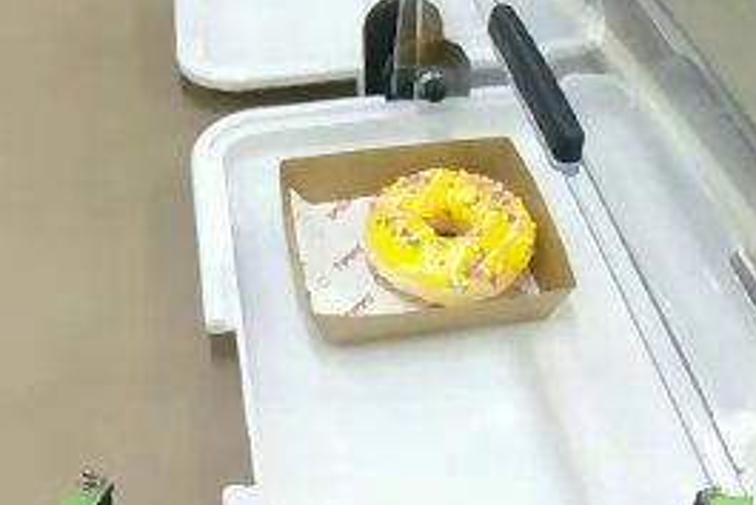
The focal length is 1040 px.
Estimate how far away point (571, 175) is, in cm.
35.6
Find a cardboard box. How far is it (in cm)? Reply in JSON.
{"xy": [358, 172], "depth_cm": 61.6}
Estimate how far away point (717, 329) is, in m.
0.311
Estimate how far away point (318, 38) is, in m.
0.757
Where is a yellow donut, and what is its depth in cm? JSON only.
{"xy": [452, 238], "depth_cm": 57.0}
